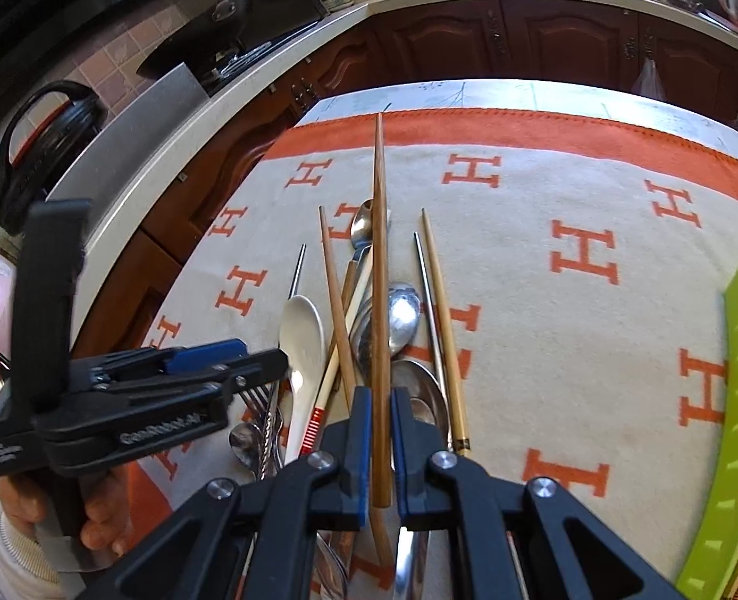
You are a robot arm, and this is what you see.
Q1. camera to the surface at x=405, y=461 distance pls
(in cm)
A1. 8 centimeters

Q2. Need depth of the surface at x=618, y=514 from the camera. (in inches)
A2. 4 inches

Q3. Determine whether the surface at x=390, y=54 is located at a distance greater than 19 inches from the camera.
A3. yes

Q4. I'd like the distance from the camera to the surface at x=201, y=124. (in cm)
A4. 36 centimeters

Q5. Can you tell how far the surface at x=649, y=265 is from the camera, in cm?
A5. 15 centimeters

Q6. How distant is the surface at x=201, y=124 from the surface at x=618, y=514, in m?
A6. 0.56 meters

